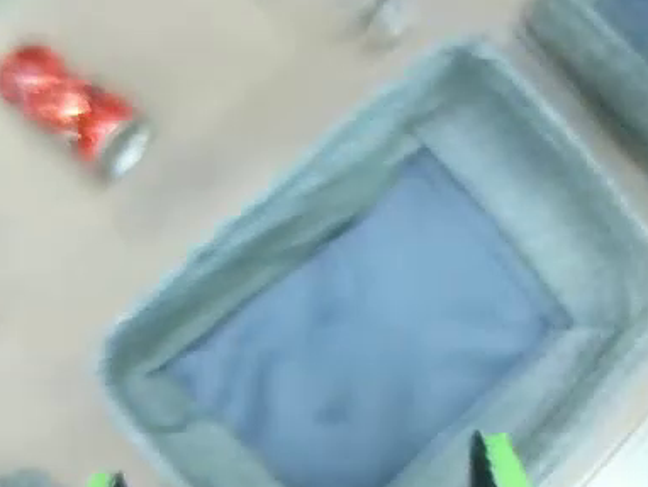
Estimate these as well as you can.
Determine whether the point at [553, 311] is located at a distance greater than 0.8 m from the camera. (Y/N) N
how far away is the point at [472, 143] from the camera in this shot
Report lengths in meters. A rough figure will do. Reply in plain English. The distance from the camera to the point at [472, 143] is 0.41 m.
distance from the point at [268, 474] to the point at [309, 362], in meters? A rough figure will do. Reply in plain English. A straight line from the point at [268, 474] to the point at [309, 362] would be 0.08 m long.
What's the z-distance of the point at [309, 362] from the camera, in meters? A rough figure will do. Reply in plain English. The distance between the lens and the point at [309, 362] is 0.40 m.
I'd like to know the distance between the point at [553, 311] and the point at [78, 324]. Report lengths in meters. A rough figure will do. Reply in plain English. The estimated distance from the point at [78, 324] to the point at [553, 311] is 0.33 m.
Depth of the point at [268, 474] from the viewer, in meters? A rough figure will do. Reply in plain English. Looking through the camera, the point at [268, 474] is about 0.37 m away.
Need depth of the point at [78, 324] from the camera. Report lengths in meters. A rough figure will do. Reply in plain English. The distance between the lens and the point at [78, 324] is 0.40 m.
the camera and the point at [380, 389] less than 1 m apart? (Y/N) Y
